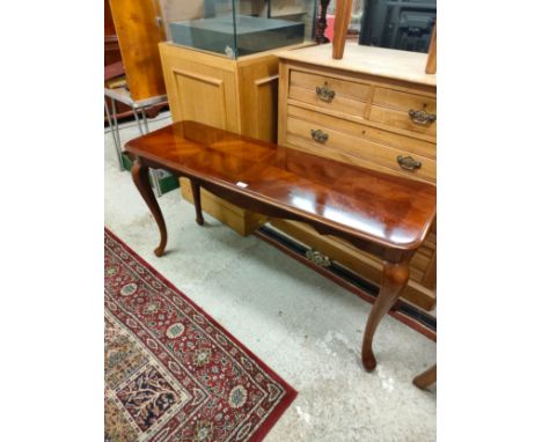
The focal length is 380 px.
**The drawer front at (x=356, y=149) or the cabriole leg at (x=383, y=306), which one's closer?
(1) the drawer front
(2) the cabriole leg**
2

